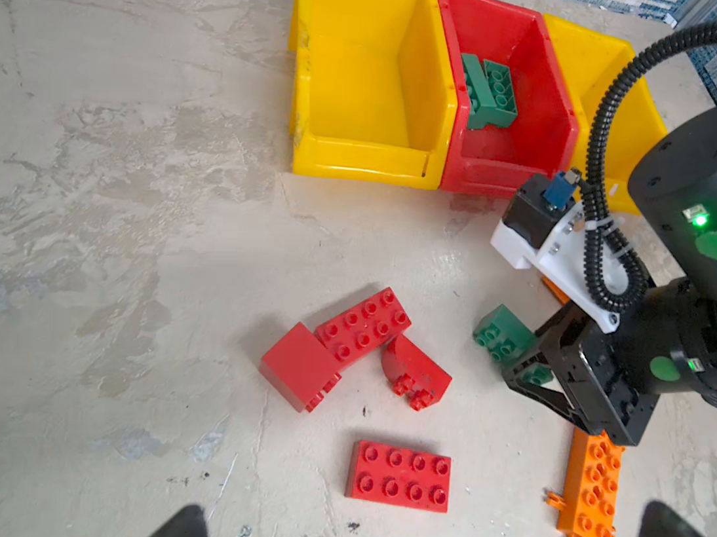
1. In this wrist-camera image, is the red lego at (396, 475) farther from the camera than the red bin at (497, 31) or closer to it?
closer
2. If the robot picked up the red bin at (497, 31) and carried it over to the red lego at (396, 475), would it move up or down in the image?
down
